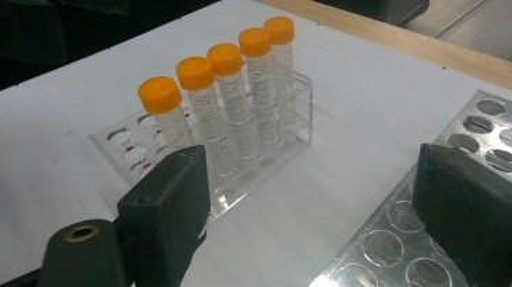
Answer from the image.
### Would the orange cap seen at column 159, row 94 make it through a 30 millimetres-wide passage?
yes

